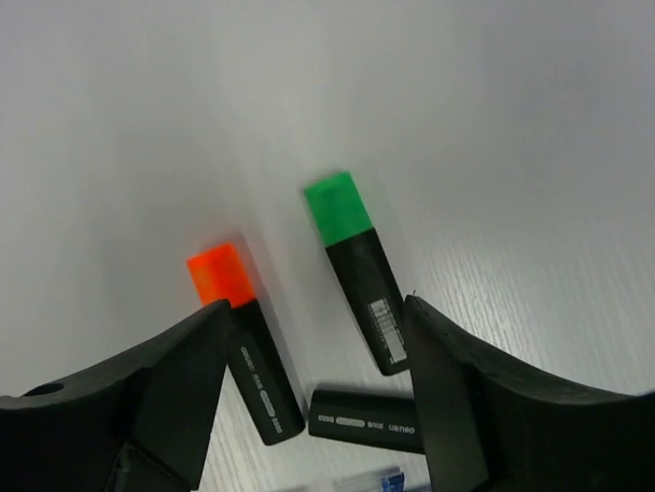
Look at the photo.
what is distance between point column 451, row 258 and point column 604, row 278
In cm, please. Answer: 7.9 centimeters
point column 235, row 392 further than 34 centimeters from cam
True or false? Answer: false
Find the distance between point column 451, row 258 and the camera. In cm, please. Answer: 22.2 centimeters
